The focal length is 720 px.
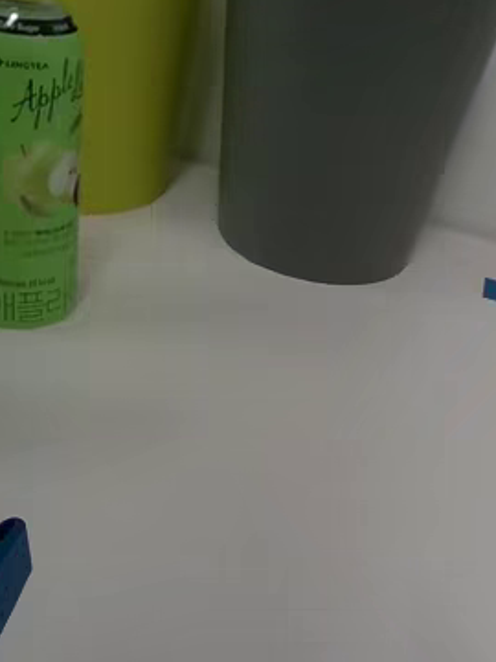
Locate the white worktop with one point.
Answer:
(335, 506)

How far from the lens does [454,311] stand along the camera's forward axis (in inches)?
20.20

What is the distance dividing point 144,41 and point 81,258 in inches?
6.10

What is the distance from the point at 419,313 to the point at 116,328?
0.211 metres

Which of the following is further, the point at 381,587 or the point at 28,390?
the point at 28,390

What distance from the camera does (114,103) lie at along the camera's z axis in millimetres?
514

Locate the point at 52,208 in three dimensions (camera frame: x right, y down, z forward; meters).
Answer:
(-0.103, -0.064, 0.386)

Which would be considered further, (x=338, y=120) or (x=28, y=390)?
(x=338, y=120)

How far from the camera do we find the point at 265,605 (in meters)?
0.284

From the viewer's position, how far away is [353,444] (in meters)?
0.374

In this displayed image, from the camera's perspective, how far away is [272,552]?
307 millimetres

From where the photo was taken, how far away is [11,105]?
1.139ft

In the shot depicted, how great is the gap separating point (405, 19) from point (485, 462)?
0.834 feet

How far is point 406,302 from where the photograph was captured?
51.4 cm

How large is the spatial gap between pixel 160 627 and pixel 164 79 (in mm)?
399

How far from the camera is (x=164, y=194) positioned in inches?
24.12

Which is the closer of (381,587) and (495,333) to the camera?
(381,587)

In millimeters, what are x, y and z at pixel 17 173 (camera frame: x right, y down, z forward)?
(-115, -79, 367)
